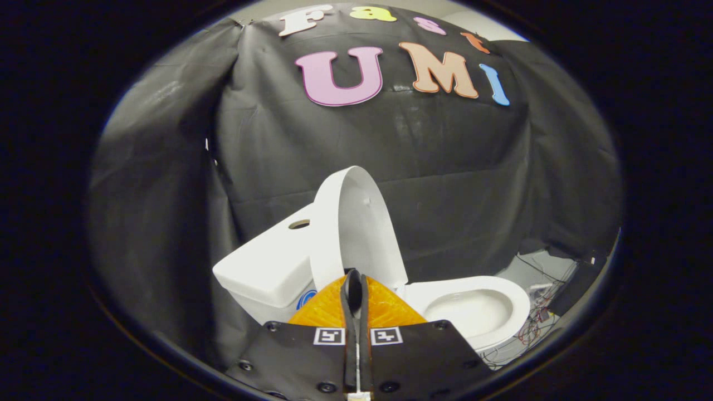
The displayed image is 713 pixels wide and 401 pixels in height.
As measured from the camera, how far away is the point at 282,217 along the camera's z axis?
1.858 ft

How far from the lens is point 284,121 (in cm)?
49.2

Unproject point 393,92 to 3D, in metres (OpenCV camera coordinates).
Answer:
(0.110, -0.447, 0.489)

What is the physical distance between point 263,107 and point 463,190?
81.5cm

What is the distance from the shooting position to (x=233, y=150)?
470 millimetres

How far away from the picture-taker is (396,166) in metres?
0.584

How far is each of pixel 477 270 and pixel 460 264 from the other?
148mm

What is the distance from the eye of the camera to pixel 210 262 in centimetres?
35.4

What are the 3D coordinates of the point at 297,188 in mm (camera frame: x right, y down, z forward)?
(-201, -71, 555)

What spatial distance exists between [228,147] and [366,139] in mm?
472

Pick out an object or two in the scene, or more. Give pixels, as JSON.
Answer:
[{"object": "tank", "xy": [267, 267]}]

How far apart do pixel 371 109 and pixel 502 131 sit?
0.618 metres

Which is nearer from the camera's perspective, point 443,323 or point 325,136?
point 443,323

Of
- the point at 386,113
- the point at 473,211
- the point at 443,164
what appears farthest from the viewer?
the point at 473,211

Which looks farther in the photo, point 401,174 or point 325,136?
point 401,174

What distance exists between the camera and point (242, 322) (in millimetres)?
318

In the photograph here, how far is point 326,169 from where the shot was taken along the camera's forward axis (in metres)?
0.556

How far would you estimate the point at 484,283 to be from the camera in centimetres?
39.1
